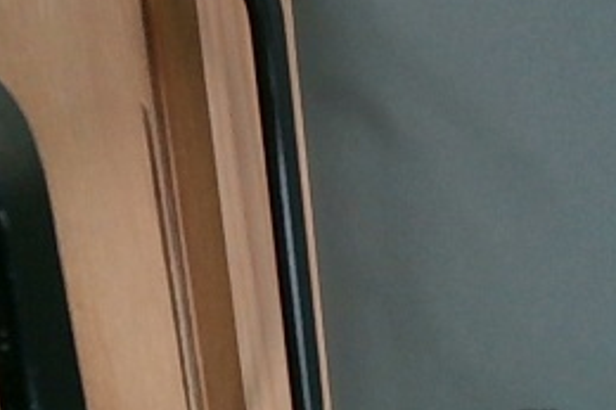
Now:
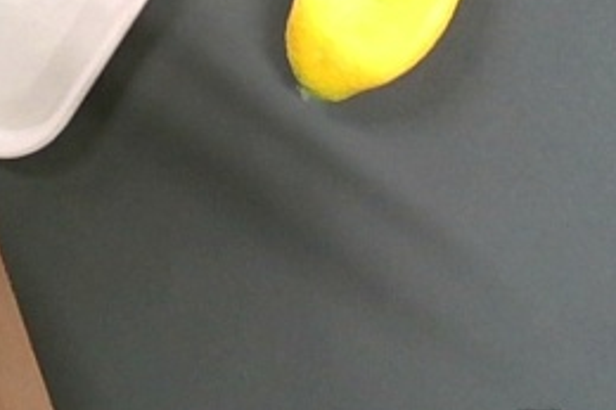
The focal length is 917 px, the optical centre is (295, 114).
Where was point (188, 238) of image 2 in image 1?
out of view
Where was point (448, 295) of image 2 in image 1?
out of view
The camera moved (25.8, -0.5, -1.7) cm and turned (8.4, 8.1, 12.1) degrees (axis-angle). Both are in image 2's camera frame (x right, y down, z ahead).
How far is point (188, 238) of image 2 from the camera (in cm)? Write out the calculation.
Match in image 1: out of view, so can't triangulate
Estimated depth ≈ 38.1 cm
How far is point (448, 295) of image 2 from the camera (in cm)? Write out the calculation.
Match in image 1: out of view, so can't triangulate
Estimated depth ≈ 37.0 cm
